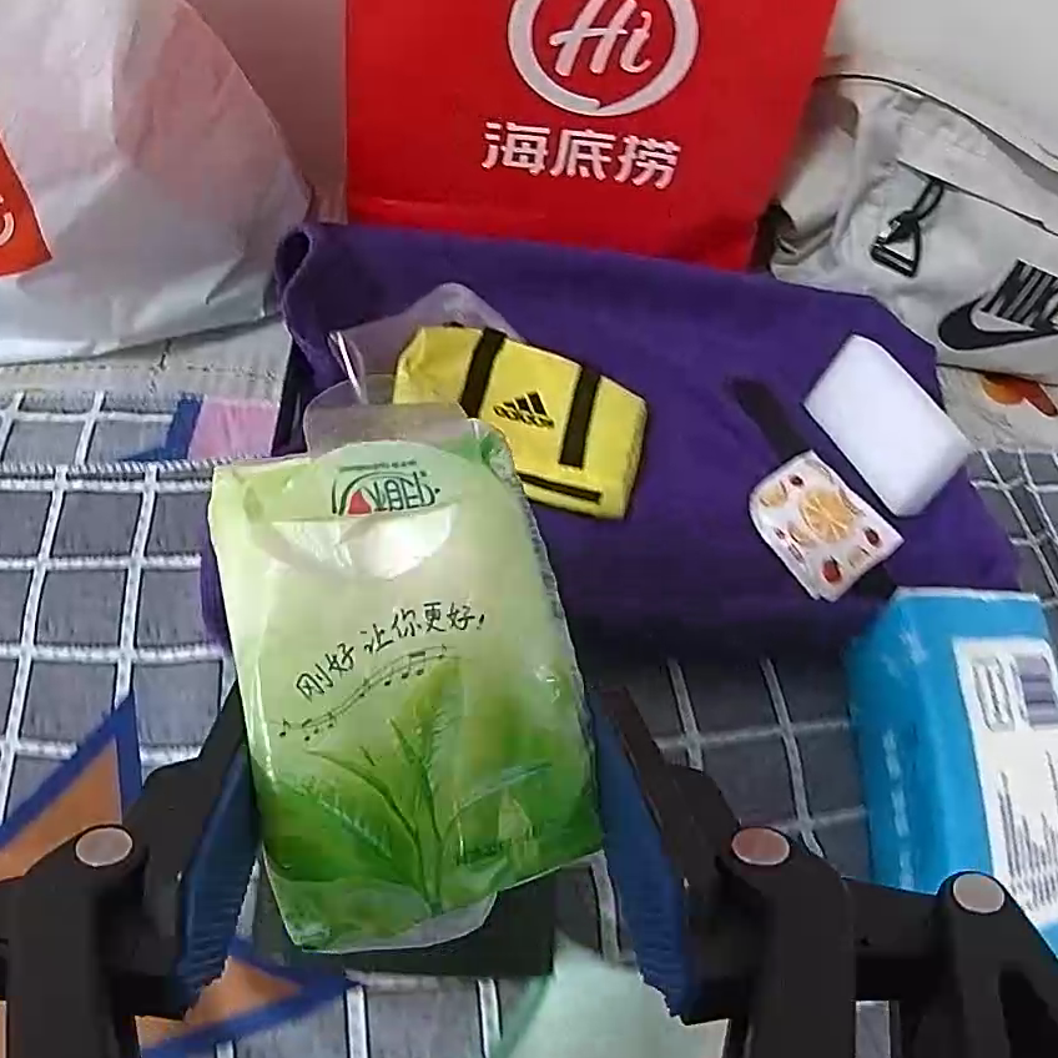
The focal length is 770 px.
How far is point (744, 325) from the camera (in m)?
0.391
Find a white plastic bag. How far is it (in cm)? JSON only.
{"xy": [36, 165], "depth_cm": 23.6}
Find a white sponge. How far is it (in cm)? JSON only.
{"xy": [875, 412], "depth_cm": 32.8}
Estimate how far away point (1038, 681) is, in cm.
22.6
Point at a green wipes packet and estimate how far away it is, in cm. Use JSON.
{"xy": [403, 654], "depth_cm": 10.6}
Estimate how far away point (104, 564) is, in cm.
29.0
